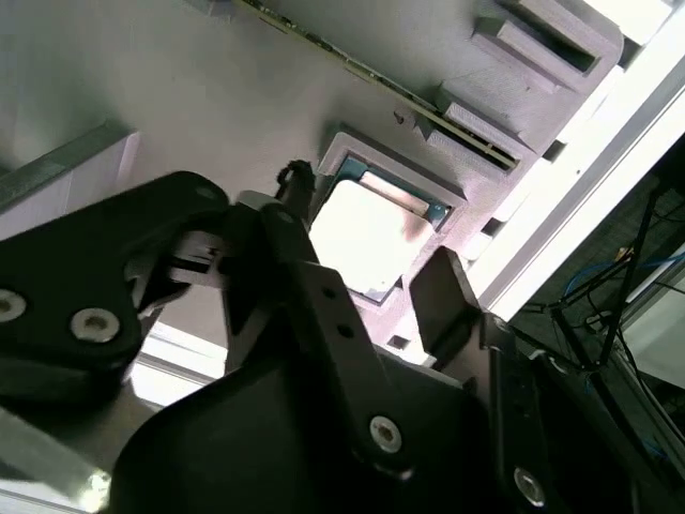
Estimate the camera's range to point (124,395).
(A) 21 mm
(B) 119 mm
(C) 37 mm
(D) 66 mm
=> D
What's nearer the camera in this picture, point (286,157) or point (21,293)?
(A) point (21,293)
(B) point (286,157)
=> A
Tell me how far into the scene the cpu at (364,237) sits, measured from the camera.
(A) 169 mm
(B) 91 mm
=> A
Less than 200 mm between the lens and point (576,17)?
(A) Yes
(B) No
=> A
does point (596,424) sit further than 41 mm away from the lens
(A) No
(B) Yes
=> B
